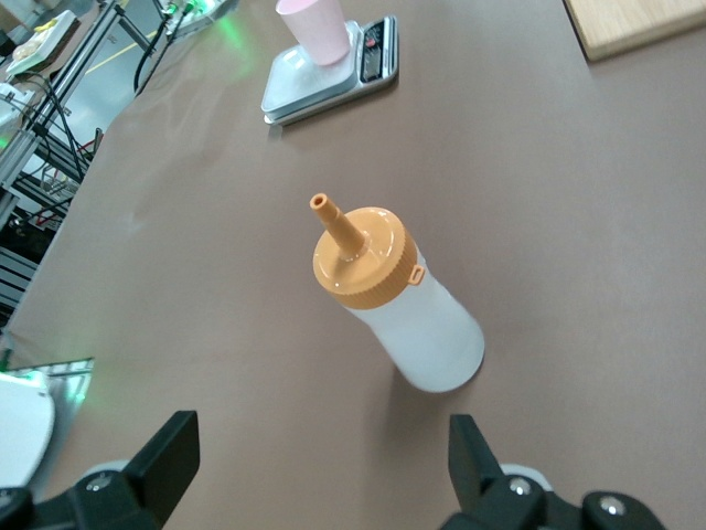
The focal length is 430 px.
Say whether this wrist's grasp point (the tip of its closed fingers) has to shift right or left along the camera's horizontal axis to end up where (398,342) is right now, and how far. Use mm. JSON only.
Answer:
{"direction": "right", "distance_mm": 37}

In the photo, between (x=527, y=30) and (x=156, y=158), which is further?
(x=156, y=158)

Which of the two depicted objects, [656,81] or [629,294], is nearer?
[629,294]

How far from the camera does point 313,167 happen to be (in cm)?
54.0

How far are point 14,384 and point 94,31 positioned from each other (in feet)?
5.60

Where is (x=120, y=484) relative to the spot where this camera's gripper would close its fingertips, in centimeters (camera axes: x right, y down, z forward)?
(-4.8, -0.5, -5.8)

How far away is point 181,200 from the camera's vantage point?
64.4 centimetres

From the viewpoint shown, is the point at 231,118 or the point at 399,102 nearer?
the point at 399,102

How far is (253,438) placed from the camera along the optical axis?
37.6cm

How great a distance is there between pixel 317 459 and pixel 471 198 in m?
0.27

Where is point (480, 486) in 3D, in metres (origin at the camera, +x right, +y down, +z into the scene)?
(0.033, 0.058, 0.113)

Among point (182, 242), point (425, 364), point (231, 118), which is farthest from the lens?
point (231, 118)

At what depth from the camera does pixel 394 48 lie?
56.4 cm

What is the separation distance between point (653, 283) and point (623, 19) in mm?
283

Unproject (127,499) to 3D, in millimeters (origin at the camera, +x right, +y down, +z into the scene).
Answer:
(-54, 55, 100)

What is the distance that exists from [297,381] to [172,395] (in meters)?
0.15

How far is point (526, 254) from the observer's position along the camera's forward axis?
1.150 ft

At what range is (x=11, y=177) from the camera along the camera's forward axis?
1.31 meters

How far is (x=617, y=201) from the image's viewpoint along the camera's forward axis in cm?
33.9

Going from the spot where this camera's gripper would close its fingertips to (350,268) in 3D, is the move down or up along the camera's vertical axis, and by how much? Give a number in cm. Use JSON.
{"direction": "up", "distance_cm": 5.9}

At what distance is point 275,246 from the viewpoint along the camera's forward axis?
0.49 m

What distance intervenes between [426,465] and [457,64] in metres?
0.45

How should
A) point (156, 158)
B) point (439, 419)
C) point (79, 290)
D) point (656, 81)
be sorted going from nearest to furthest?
point (439, 419) < point (656, 81) < point (79, 290) < point (156, 158)

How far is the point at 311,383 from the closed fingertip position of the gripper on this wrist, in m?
0.22

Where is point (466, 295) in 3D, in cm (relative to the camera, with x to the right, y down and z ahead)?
(9.2, 2.4, 35.6)

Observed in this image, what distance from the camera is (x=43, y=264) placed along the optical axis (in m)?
0.75

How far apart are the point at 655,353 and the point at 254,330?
344 mm
